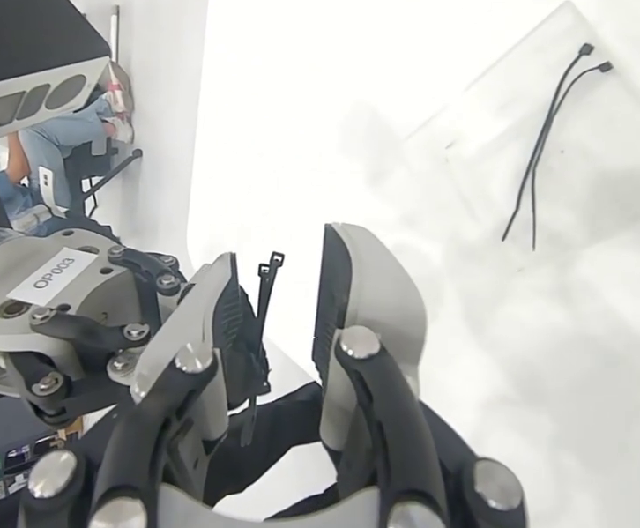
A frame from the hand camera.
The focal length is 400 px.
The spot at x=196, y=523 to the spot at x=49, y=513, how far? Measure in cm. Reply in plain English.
The direct distance between the spot at x=196, y=523 and the spot at x=49, y=513 works out to 2.4cm.
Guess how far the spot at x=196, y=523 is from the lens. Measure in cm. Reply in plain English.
Looking through the camera, the spot at x=196, y=523 is about 6.0cm away.
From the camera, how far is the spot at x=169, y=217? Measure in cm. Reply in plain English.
From the look of it, the spot at x=169, y=217 is 195.2cm from the camera.
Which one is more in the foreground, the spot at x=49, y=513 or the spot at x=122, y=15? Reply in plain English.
For the spot at x=49, y=513 versus the spot at x=122, y=15, closer to the camera is the spot at x=49, y=513.
